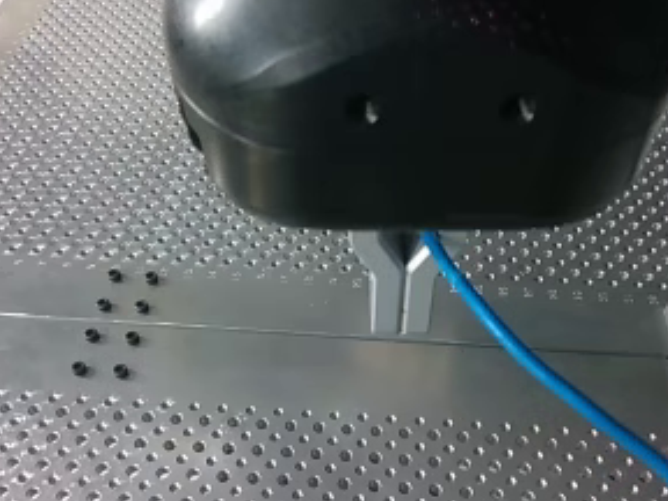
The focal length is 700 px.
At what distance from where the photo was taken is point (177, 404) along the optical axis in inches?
19.59

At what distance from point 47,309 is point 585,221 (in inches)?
18.08

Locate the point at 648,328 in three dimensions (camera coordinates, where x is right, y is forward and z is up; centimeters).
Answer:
(24.6, 54.5, -6.1)

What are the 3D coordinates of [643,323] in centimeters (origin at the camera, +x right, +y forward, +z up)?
(24.3, 54.9, -5.7)

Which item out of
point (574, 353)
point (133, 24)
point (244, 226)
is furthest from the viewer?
point (133, 24)

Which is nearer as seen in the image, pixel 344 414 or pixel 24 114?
pixel 344 414

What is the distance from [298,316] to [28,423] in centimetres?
20.4

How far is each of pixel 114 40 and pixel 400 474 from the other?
0.604m

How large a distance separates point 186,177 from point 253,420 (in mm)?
268

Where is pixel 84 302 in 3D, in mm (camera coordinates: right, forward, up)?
(-197, 561, -41)

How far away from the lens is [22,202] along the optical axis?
0.640 meters

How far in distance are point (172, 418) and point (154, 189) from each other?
0.243 meters

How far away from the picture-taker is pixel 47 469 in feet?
1.523

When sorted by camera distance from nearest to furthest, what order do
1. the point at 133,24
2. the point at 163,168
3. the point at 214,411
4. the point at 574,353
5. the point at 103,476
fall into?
the point at 103,476, the point at 214,411, the point at 574,353, the point at 163,168, the point at 133,24

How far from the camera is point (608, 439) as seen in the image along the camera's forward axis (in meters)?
0.480

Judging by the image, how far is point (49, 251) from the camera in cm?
59.8

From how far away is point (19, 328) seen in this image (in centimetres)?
54.3

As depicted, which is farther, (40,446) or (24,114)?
(24,114)

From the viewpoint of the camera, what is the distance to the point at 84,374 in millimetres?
515

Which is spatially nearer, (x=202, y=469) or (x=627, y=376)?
(x=202, y=469)

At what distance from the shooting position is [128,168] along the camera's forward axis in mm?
672

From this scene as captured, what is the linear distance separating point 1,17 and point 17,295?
1.457 ft

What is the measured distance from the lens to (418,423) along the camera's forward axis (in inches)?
19.40
